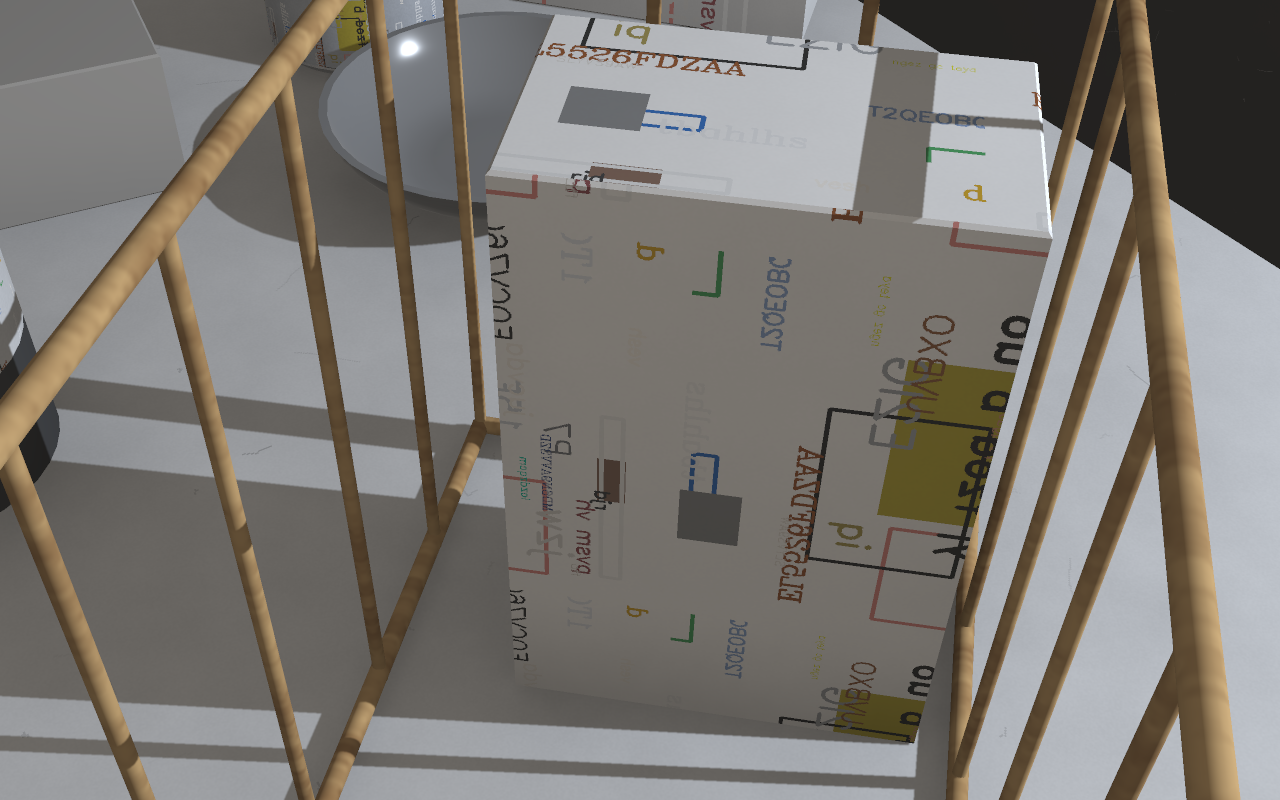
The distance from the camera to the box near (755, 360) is 27 cm.
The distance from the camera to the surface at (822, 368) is 27 cm.
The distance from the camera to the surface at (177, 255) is 21 cm.
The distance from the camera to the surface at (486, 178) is 25 cm.
